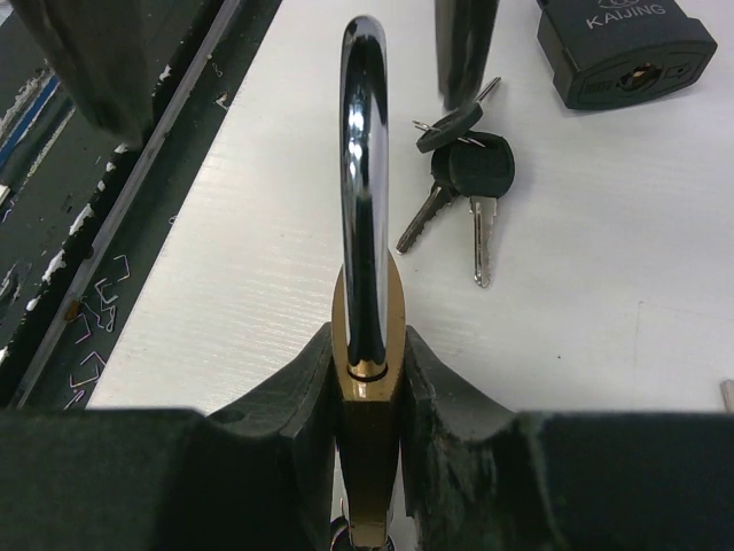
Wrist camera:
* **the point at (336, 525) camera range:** 0.141m
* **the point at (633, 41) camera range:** 0.173m
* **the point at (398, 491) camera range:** 0.144m
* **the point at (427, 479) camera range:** 0.077m
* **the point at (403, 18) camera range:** 0.235m
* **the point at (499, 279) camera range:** 0.171m
